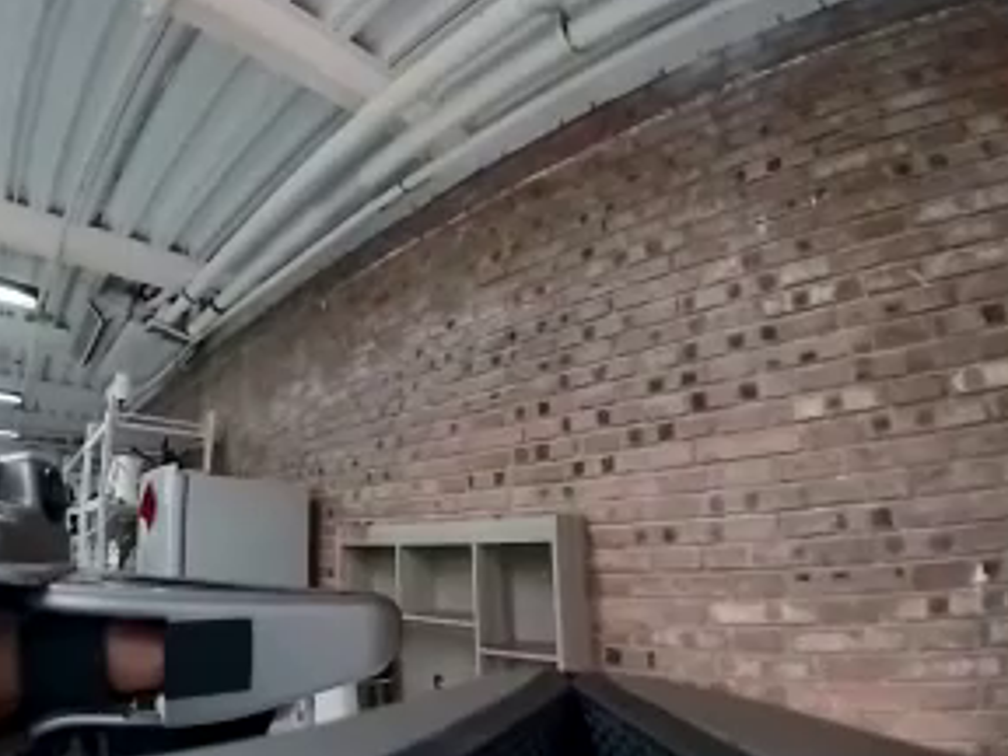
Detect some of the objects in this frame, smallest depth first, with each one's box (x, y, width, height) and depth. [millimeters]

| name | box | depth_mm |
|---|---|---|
| white cabinet | [133, 466, 179, 126] | 1541 |
| white metal rack | [63, 374, 154, 196] | 2206 |

